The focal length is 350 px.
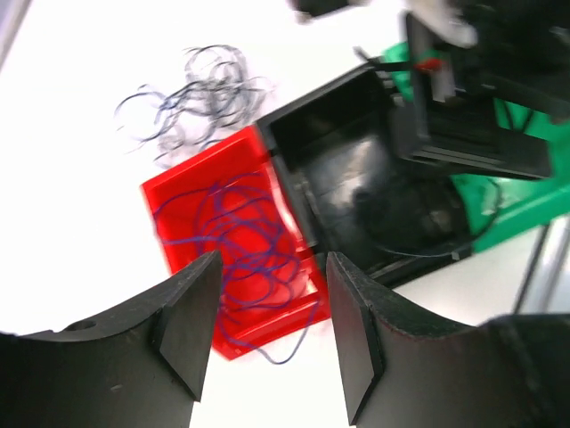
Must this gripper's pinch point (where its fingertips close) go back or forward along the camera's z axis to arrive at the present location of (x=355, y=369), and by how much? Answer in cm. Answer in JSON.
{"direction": "back", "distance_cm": 6.2}

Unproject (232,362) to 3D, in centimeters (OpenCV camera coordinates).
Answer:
(-5.7, 14.7, 35.7)

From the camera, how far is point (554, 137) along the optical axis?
30.0cm

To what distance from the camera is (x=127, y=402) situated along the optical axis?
0.065 m

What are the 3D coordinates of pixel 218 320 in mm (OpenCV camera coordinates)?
(-65, 96, 331)

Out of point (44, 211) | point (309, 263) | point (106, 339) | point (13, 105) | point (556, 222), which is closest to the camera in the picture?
point (106, 339)

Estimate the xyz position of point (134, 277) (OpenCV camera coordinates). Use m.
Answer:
(-0.176, 0.067, 0.398)

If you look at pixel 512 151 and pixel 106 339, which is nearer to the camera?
pixel 106 339

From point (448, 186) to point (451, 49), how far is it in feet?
0.490

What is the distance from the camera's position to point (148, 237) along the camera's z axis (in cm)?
40.1

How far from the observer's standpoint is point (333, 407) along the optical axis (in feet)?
1.073

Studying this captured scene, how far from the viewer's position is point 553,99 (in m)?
0.144

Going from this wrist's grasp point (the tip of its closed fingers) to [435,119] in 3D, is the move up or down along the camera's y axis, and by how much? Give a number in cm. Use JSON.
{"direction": "up", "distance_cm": 5.6}

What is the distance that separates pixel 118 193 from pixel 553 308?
462 mm

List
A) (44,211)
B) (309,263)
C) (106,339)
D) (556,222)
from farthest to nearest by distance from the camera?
1. (44,211)
2. (556,222)
3. (309,263)
4. (106,339)

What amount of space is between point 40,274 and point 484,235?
0.494 meters

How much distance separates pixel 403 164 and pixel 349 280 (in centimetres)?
26.6

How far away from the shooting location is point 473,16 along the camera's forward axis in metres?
0.128

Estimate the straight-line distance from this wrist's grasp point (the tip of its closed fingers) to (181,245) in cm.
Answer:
20.0

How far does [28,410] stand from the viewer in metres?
0.043

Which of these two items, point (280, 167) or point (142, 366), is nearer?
point (142, 366)

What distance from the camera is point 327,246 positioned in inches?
13.71

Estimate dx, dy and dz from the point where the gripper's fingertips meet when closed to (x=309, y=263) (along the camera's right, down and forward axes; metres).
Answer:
(0.023, 0.019, 0.128)

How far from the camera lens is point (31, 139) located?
1.525 feet

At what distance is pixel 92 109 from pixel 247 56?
0.216 metres

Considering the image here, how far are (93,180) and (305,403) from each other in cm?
35.7

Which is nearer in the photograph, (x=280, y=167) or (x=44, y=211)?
(x=280, y=167)
